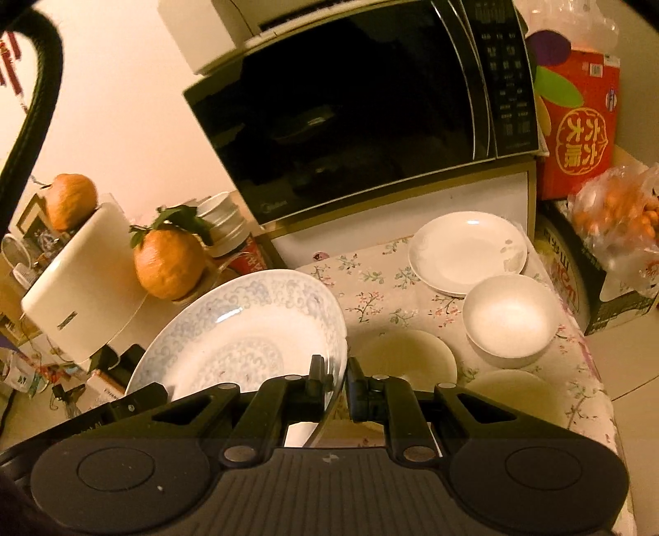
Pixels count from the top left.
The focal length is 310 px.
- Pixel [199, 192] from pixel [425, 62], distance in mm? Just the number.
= 694
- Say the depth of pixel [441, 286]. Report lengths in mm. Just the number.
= 404
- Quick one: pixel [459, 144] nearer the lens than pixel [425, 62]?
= no
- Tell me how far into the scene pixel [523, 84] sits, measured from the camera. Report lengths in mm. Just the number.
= 278
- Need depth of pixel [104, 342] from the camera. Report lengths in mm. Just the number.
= 369
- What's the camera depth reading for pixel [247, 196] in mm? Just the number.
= 425
